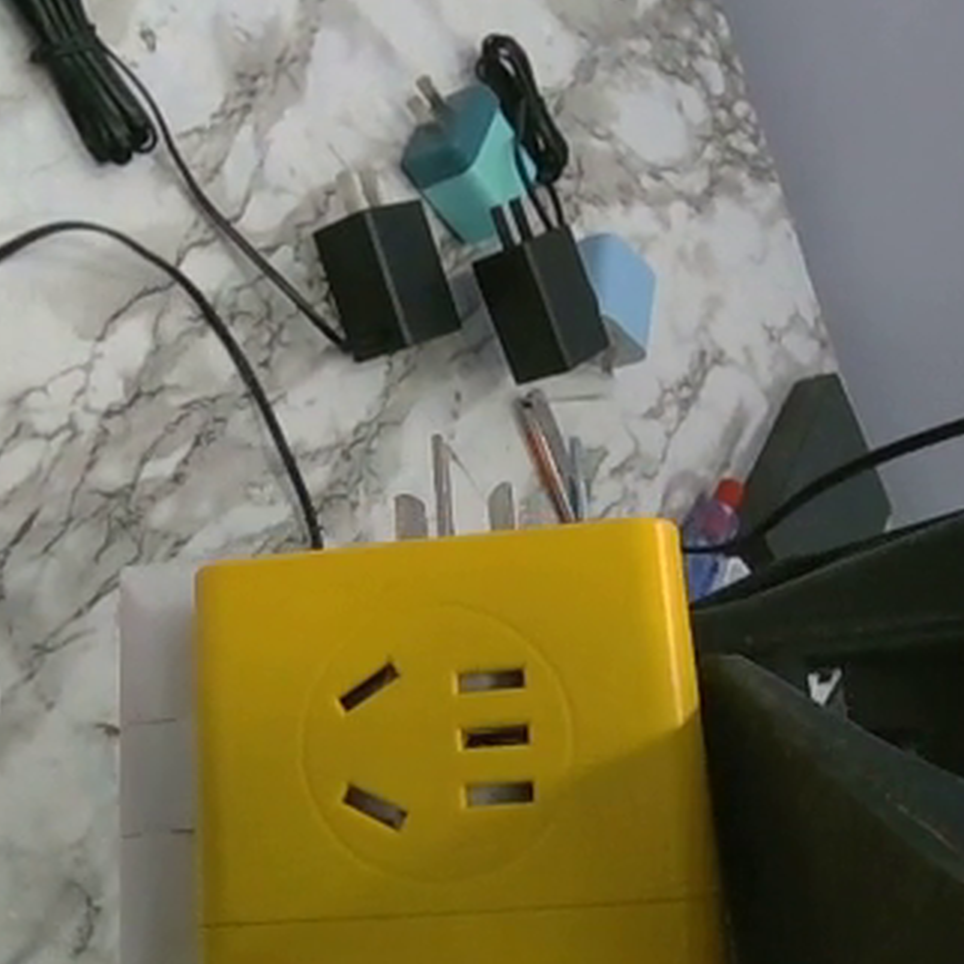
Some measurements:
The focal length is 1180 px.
Query: How wide does the black adapter plug at pixel 378,255 measure in mm?
Result: 39 mm
Query: Which one is less deep in the scene, the black adapter plug at pixel 378,255 or the yellow cube?
Result: The yellow cube
Query: need distance the black adapter plug at pixel 378,255 to the yellow cube at pixel 459,839
I need it in mm.
Result: 290 mm
